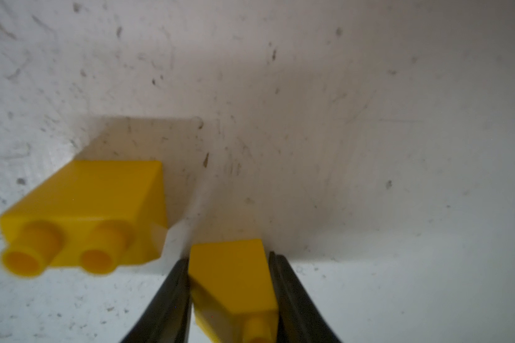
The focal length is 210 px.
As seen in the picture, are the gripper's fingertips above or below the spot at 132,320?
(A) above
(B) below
(A)

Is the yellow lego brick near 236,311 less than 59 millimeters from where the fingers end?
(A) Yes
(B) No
(A)

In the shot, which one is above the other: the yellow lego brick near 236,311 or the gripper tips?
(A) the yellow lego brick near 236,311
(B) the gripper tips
(B)

